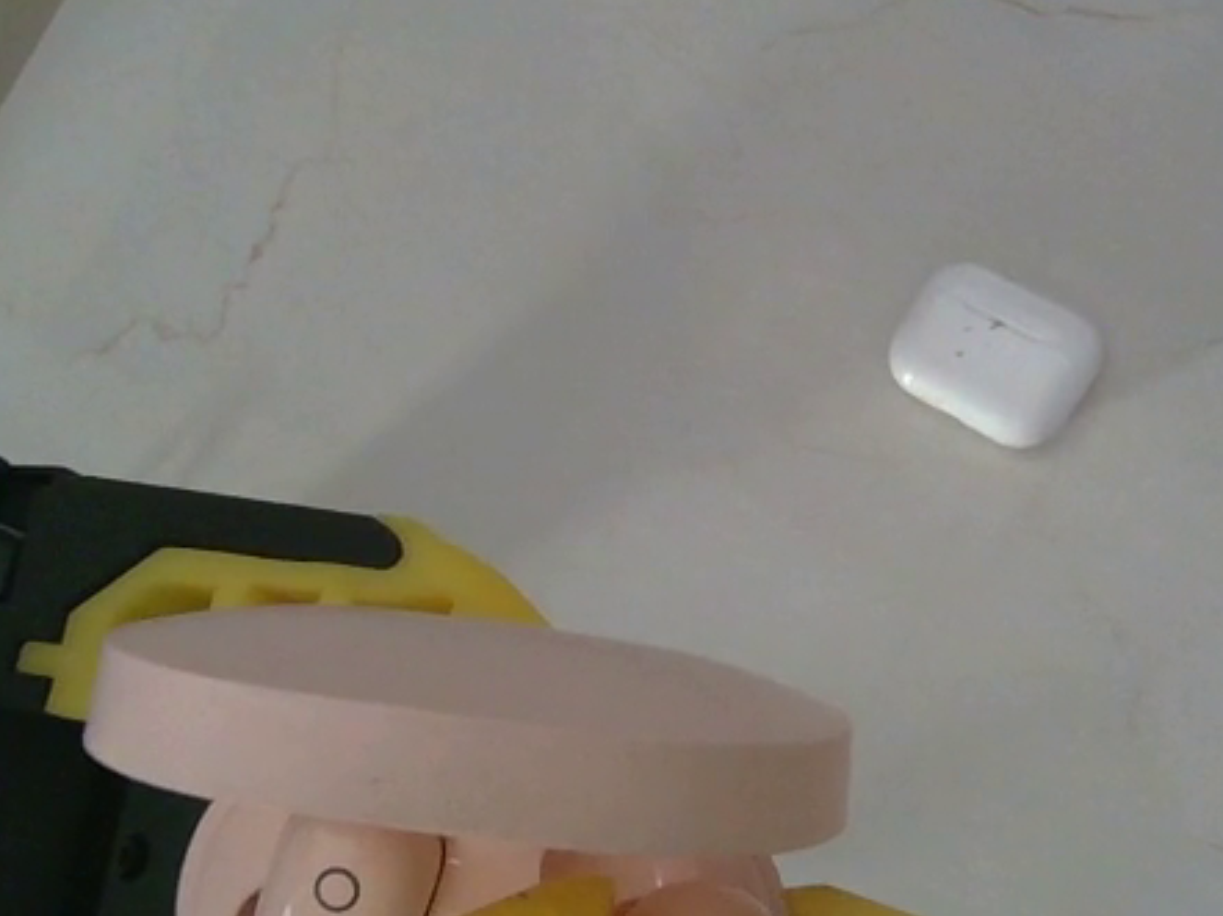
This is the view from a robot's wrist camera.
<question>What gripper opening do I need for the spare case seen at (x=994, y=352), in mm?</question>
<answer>58mm</answer>
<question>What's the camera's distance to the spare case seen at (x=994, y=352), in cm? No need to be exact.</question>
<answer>32cm</answer>
